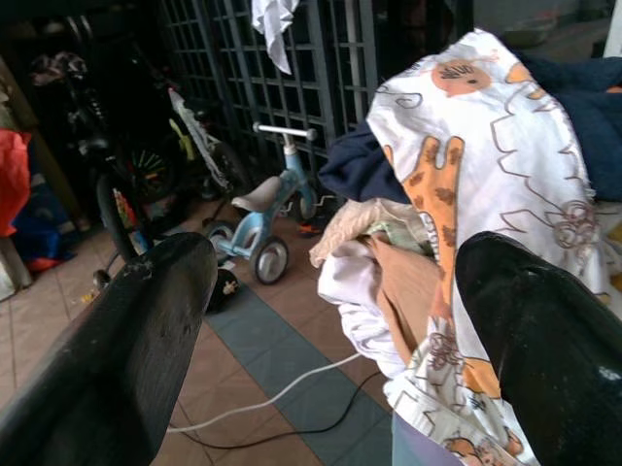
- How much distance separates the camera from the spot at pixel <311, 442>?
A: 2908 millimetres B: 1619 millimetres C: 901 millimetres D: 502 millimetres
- C
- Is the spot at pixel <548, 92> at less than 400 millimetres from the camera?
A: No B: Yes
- B
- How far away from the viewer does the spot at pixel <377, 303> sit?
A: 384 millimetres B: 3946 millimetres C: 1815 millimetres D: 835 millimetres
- A
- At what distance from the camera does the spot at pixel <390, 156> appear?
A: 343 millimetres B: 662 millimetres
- A
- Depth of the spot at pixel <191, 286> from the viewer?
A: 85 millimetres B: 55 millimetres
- A
